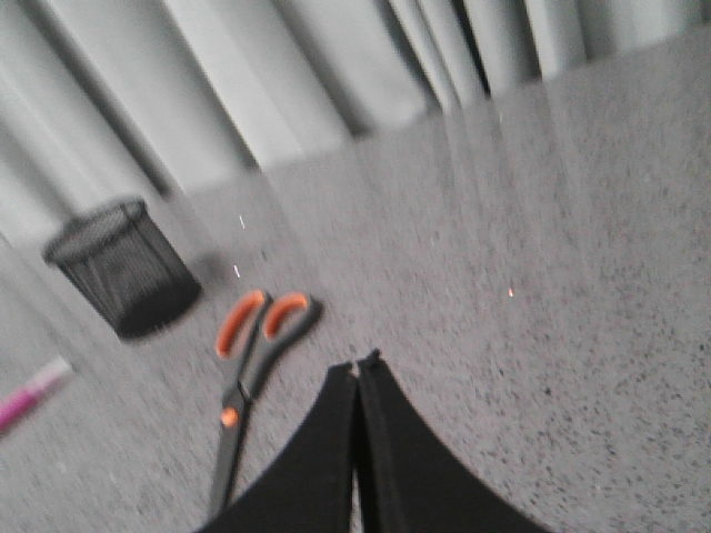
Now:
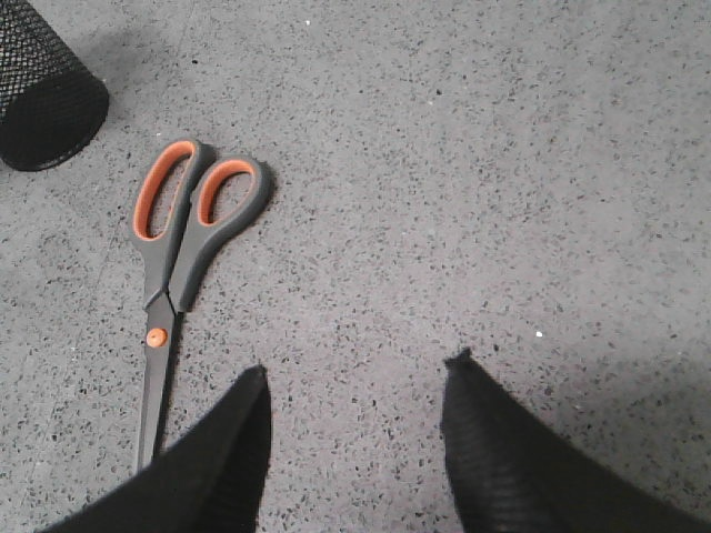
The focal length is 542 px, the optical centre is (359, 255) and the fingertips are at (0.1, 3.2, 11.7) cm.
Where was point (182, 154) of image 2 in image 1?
[254, 302]
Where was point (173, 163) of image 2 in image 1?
[247, 309]
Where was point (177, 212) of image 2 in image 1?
[248, 333]
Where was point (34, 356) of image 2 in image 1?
[128, 454]
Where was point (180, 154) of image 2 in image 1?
[252, 302]
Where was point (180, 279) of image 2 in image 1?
[250, 374]
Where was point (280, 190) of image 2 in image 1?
[326, 309]
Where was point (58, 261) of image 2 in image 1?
[155, 389]
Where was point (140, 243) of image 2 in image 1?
[220, 362]
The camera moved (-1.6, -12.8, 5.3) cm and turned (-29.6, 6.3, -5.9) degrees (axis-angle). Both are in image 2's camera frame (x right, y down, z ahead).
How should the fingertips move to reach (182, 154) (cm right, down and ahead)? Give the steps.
Same point in image 1: (254, 302)
Lens distortion: small
Without the rotation = (254, 302) rotated by (29.6, -6.3, 5.9) degrees = (186, -13)
Disparity in y = -13 - 154 = -167 px
Pixels from centre = -13 - 255 = -268 px
Depth = (focal length * move down - pixels from centre * move ahead) / disparity = (542 * (-12.8) - (-268) * 5.3) / (-167) = (-6937.6 - (-1420.4)) / (-167) = -5517.2 / (-167) = 33.0 cm
Right of the camera = (x - centre x) * depth / focal length = (182 - 359) * 33.0 / 542 = -10.8 cm
Down from the camera = (y - centre y) * depth / focal length = (154 - 255) * 33.0 / 542 = -6.1 cm
From the fingertips = (right, down, depth) - fingertips = (-10.8, -6.1, 33.0) - (0.1, 3.2, 11.7) = (-10.9, -9.3, 21.3) cm
Between the fingers? no
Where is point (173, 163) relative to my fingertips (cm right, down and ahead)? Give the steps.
Same point in image 1: (247, 309)
Lens distortion: small
Without the rotation = (247, 309) rotated by (29.6, -6.3, 5.9) degrees = (178, -6)
Disparity in y = -6 - 163 = -169 px
Pixels from centre = -6 - 255 = -261 px
Depth = (focal length * move down - pixels from centre * move ahead) / disparity = (542 * (-12.8) - (-261) * 5.3) / (-169) = (-6937.6 - (-1383.3)) / (-169) = -5554.3 / (-169) = 32.9 cm
Right of the camera = (x - centre x) * depth / focal length = (173 - 359) * 32.9 / 542 = -11.3 cm
Down from the camera = (y - centre y) * depth / focal length = (163 - 255) * 32.9 / 542 = -5.6 cm
From the fingertips = (right, down, depth) - fingertips = (-11.3, -5.6, 32.9) - (0.1, 3.2, 11.7) = (-11.4, -8.8, 21.2) cm
Between the fingers? no
